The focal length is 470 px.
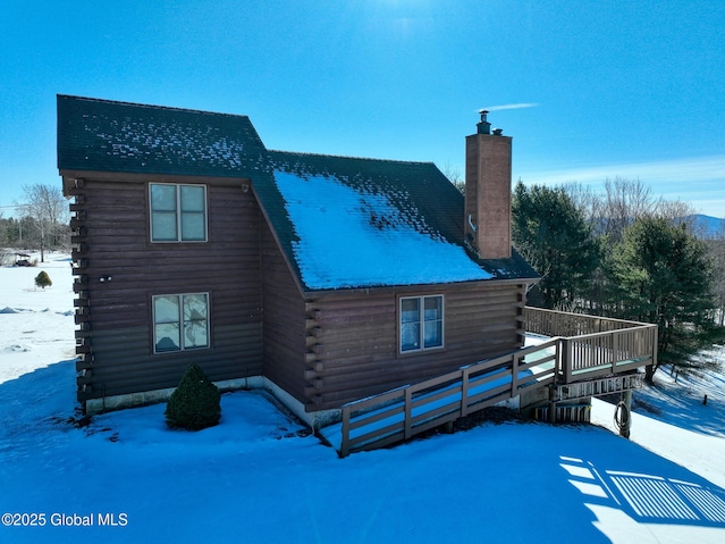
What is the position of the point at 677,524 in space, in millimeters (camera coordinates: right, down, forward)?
(5505, 4397, 8111)

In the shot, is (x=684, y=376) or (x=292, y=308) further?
(x=684, y=376)

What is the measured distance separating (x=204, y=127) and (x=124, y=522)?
10.3m

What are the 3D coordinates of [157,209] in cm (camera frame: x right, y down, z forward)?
(-517, -157, 1171)

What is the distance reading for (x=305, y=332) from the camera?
1061 centimetres

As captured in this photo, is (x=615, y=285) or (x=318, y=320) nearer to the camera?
(x=318, y=320)

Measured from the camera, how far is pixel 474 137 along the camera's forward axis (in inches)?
551

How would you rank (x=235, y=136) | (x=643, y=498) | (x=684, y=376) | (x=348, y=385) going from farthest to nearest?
(x=684, y=376), (x=235, y=136), (x=348, y=385), (x=643, y=498)

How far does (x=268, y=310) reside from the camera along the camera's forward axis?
12.8m

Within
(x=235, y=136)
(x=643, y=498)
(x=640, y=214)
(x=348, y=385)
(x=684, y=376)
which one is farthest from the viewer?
(x=640, y=214)

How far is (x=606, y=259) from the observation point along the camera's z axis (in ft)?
102

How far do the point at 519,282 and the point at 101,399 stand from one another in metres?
11.3

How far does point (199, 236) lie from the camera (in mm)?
12239

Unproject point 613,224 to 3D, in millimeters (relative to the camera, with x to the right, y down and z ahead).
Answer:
(29803, -5660, 55248)

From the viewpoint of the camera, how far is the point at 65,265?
5329 cm

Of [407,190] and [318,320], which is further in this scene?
[407,190]

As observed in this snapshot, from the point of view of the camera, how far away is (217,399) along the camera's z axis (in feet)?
34.5

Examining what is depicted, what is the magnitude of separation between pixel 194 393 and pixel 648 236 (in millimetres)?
25620

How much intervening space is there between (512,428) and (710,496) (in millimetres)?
4043

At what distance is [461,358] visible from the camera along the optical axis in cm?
1285

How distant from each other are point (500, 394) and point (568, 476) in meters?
2.78

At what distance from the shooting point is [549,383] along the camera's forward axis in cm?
1244

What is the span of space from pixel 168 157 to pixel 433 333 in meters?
8.26
